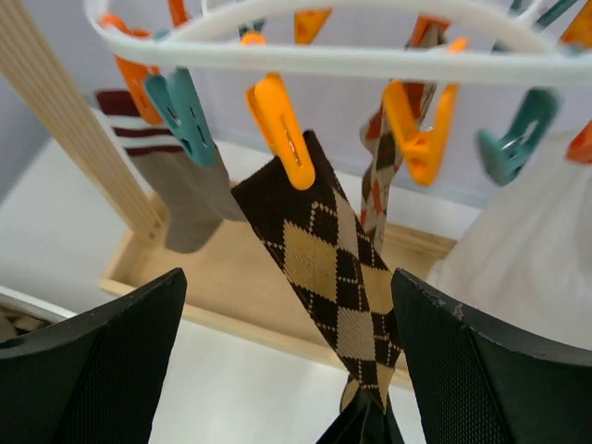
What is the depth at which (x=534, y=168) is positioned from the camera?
0.371m

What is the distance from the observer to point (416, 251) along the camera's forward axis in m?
0.620

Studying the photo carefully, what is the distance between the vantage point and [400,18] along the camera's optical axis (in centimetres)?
45.3

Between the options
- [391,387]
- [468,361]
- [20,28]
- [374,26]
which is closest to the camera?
[468,361]

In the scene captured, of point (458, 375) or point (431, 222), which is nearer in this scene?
point (458, 375)

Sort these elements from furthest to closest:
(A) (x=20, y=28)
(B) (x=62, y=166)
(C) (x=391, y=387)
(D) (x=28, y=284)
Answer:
(B) (x=62, y=166)
(D) (x=28, y=284)
(C) (x=391, y=387)
(A) (x=20, y=28)

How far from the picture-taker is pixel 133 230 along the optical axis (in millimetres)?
560

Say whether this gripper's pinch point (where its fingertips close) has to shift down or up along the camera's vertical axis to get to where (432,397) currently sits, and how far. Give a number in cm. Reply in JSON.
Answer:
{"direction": "down", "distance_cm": 3.0}

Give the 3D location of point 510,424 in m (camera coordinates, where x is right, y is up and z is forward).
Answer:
(0.041, -0.038, 0.069)

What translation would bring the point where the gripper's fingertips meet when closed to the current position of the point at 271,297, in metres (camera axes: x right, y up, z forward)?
(-0.036, -0.096, 0.433)

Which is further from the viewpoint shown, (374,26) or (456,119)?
(456,119)

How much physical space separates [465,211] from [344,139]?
0.262 metres

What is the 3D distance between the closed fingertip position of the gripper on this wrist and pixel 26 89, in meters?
0.309

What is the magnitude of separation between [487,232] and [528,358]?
0.433 meters

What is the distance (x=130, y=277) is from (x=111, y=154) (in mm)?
233

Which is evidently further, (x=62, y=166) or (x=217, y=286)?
(x=62, y=166)

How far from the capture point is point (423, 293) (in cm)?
11.4

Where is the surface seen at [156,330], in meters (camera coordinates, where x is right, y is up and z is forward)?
(-0.045, -0.034, 0.116)

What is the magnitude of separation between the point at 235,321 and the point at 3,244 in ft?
1.440

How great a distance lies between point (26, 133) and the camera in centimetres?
74.0

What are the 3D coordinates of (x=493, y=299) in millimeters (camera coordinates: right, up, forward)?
(234, -88, 425)

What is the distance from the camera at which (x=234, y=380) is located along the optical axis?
52.7cm

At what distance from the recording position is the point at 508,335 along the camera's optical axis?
0.083 meters

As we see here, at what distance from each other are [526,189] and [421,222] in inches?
11.04

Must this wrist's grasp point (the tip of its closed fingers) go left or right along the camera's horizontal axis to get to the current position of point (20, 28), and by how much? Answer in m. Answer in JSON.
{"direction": "left", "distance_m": 0.215}

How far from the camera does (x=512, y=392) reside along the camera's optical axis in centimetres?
6.7
